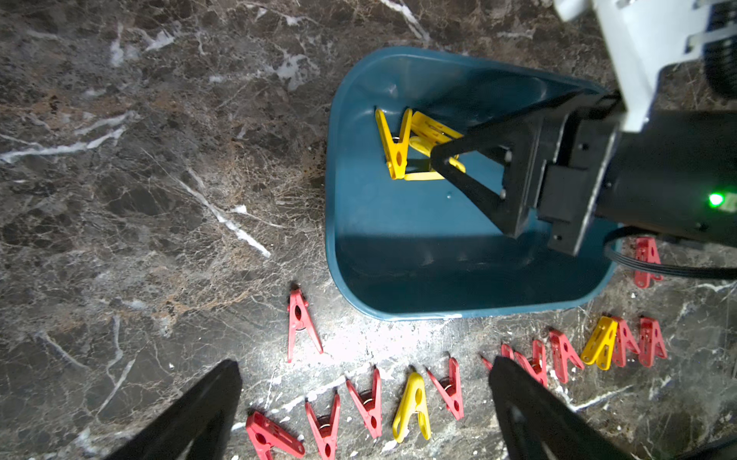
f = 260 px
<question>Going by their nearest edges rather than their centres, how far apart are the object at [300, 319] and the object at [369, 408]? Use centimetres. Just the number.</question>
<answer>3.7</answer>
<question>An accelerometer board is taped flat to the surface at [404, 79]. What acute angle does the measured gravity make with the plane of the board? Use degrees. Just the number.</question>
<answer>4</answer>
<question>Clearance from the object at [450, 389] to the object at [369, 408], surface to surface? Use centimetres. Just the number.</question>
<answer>4.7</answer>
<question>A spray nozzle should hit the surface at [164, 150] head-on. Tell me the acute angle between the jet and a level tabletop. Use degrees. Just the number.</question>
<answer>90</answer>
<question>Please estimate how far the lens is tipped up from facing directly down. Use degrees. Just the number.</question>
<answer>16</answer>
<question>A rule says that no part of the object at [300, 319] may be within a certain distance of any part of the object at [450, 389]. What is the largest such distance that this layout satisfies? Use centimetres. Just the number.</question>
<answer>10.5</answer>
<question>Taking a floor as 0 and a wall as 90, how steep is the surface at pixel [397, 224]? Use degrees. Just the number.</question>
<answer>1</answer>
